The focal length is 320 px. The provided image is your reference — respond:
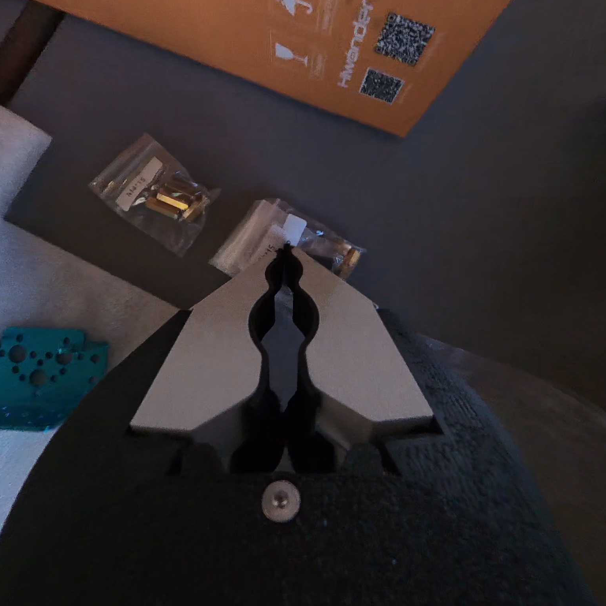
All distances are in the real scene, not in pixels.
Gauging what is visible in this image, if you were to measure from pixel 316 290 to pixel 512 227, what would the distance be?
0.434ft

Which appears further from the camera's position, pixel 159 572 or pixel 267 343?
pixel 267 343

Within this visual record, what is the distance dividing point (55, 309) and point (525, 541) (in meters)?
0.184

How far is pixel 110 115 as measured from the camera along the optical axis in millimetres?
152

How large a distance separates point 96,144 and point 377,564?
196mm

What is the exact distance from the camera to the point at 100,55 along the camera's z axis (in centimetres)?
15.1

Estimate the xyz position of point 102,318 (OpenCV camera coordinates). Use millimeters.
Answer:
(-98, 6, 151)

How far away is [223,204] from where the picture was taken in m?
0.159

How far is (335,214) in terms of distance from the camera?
0.164m

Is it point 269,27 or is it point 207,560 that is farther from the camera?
point 269,27

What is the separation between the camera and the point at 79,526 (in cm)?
5.0

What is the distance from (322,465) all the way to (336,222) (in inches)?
4.74

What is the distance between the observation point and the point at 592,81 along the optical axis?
176 millimetres

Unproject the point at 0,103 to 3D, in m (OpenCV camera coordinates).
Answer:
(-0.155, -0.103, 0.147)

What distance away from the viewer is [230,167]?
0.520ft

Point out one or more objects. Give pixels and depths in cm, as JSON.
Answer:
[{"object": "teal bracket", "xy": [33, 373], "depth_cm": 14.6}, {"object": "orange box", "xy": [237, 4], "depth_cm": 11.3}]

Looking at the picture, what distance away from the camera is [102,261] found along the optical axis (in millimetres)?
153
